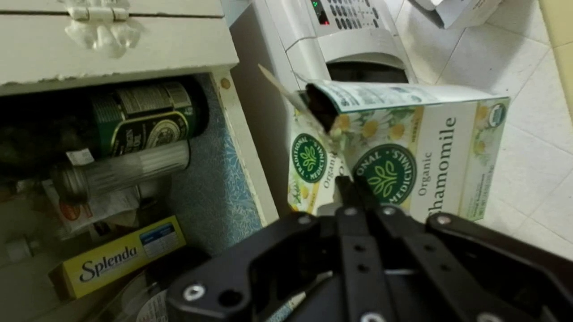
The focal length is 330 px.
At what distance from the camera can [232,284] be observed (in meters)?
0.09

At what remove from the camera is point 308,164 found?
0.628ft

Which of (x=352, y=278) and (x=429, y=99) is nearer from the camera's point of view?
(x=352, y=278)

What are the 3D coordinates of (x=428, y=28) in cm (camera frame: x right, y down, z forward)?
(22.0, -21.2, 52.1)

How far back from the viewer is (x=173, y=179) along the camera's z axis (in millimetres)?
464

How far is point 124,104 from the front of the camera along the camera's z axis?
0.29 m

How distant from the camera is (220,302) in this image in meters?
0.09

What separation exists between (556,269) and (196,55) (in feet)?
0.95

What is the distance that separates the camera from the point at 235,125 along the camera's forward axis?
34.2 cm

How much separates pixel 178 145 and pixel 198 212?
9.9cm

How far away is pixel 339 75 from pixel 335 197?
0.949 ft

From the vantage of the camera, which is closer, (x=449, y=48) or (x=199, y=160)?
(x=199, y=160)

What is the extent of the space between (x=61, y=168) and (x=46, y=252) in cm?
20.1

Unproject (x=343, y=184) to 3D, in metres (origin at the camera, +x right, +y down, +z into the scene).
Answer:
(0.026, 0.010, 0.156)

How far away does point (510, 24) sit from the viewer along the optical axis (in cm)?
45.1

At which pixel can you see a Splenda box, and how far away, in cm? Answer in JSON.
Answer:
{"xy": [123, 257], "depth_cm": 43.3}

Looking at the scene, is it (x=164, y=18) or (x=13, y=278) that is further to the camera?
(x=13, y=278)

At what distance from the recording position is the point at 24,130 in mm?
244
